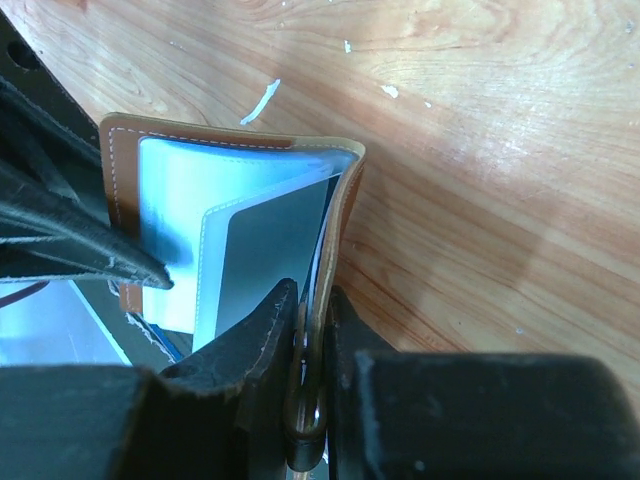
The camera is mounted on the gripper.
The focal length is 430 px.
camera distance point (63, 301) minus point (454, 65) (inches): 12.3
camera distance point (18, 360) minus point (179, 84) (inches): 16.3
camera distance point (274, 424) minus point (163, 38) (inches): -5.8
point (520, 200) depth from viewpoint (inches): 5.0
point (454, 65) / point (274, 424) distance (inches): 4.5
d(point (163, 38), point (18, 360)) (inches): 24.7
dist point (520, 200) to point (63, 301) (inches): 18.2
